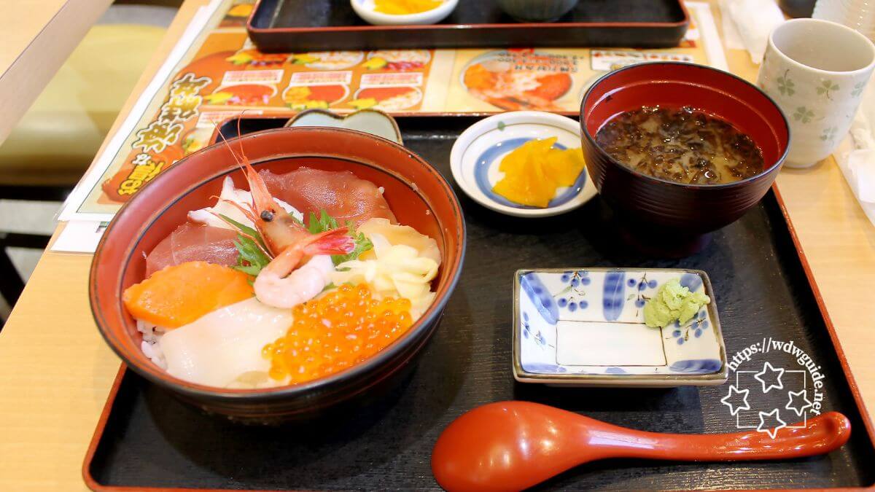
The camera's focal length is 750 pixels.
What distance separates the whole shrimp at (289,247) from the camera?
about 35.6 centimetres

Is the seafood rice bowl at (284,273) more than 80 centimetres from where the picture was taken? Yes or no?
no

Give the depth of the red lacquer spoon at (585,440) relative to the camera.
about 32.3 centimetres

